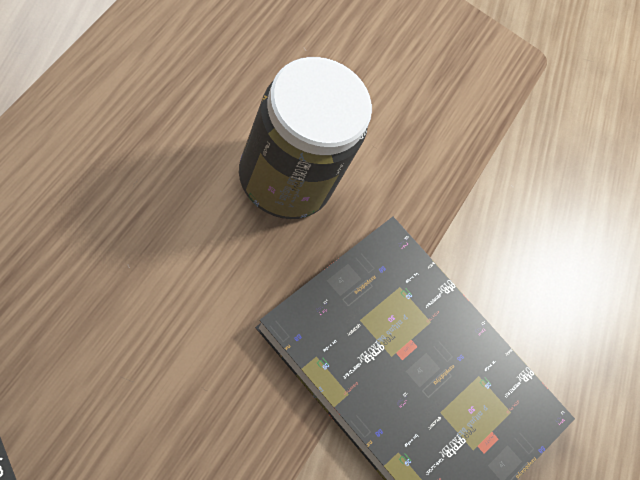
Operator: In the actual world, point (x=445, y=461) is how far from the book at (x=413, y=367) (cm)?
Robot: 6.9 centimetres
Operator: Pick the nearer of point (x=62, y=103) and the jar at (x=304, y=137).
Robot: the jar at (x=304, y=137)
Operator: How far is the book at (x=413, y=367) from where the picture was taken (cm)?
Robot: 65.7 centimetres
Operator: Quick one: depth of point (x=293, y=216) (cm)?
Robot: 68.9 centimetres
